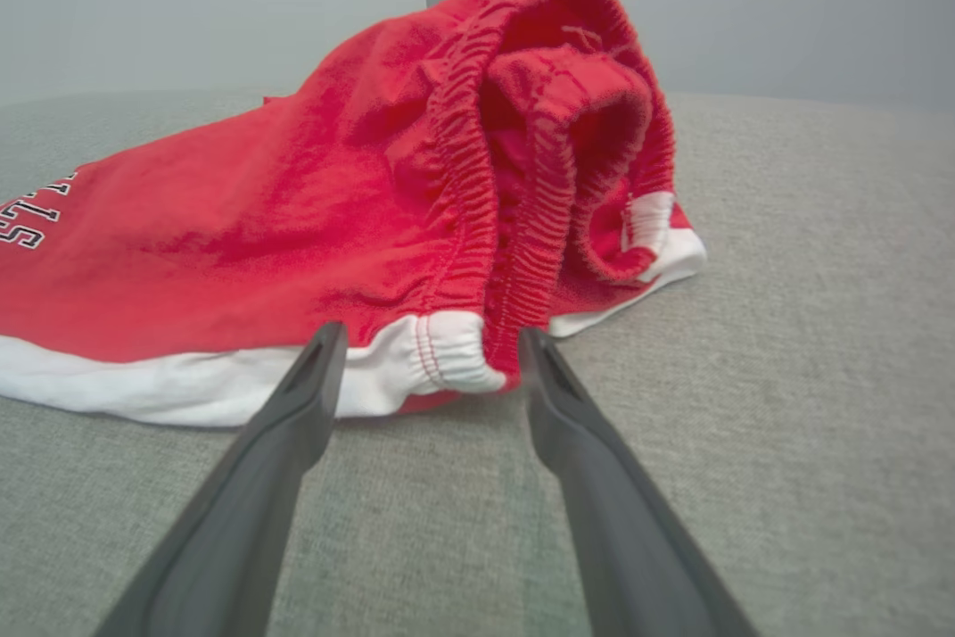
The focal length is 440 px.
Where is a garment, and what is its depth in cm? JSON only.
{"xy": [269, 202], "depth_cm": 16.2}
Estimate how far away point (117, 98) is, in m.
0.41
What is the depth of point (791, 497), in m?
0.11
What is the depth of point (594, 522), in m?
0.07
